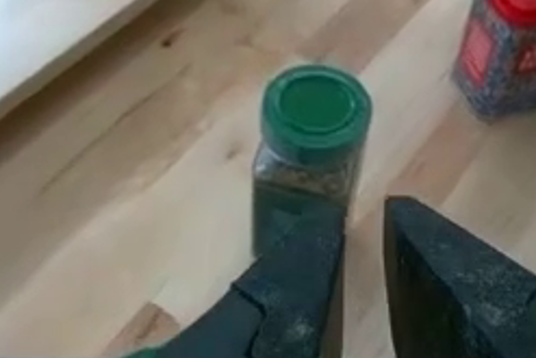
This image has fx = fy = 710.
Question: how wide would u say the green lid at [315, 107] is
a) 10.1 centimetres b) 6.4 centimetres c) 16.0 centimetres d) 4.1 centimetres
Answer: d

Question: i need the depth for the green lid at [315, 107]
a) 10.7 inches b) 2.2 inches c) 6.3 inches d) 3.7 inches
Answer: a

